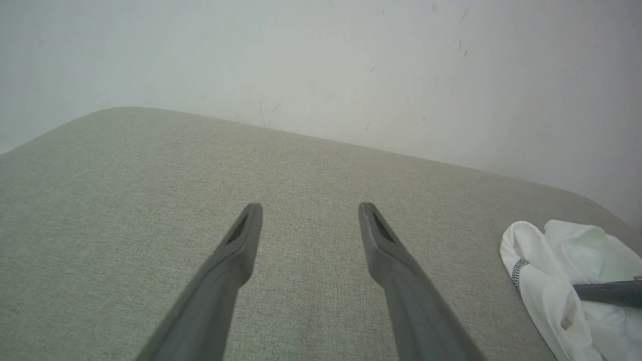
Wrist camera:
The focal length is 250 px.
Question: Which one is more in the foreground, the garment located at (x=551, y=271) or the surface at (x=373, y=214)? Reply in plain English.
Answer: Out of the garment located at (x=551, y=271) and the surface at (x=373, y=214), closest to the camera is the surface at (x=373, y=214).

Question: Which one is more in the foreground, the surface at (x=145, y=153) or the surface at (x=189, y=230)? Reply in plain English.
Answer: Out of the surface at (x=145, y=153) and the surface at (x=189, y=230), closest to the camera is the surface at (x=189, y=230).

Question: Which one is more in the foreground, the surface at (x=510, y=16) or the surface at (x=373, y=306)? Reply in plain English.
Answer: Out of the surface at (x=510, y=16) and the surface at (x=373, y=306), closest to the camera is the surface at (x=373, y=306).

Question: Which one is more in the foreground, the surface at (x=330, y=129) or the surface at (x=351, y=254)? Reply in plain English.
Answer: Out of the surface at (x=330, y=129) and the surface at (x=351, y=254), closest to the camera is the surface at (x=351, y=254).

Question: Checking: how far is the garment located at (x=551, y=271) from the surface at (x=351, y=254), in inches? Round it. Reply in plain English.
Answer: Straight-line distance, the garment located at (x=551, y=271) to the surface at (x=351, y=254): 7 inches.

